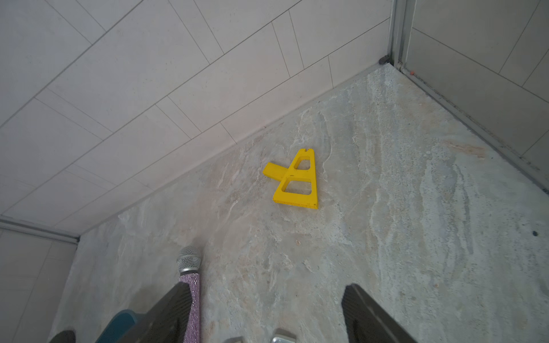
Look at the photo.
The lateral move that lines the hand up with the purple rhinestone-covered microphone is 0.170m to the left.
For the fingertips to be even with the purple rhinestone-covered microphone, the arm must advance 0.234m.
